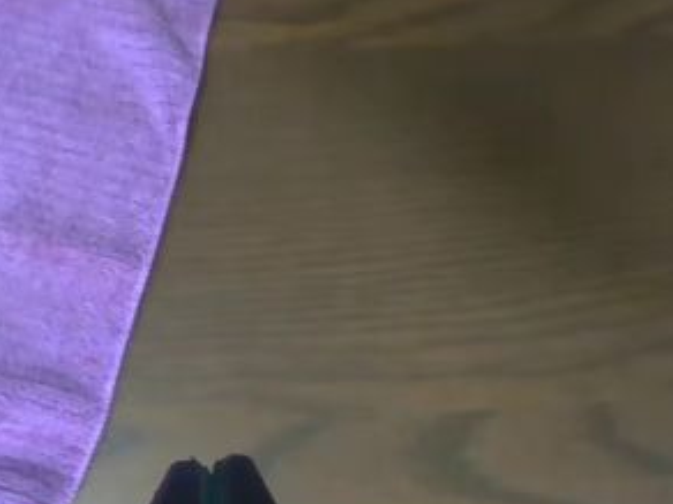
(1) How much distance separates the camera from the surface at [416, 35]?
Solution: 384mm.
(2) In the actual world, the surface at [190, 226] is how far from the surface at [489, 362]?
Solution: 153mm.
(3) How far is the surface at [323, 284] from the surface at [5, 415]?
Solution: 158mm.
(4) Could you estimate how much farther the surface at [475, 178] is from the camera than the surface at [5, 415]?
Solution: 61mm.
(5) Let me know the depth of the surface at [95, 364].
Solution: 329mm.
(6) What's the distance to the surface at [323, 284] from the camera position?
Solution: 356mm.
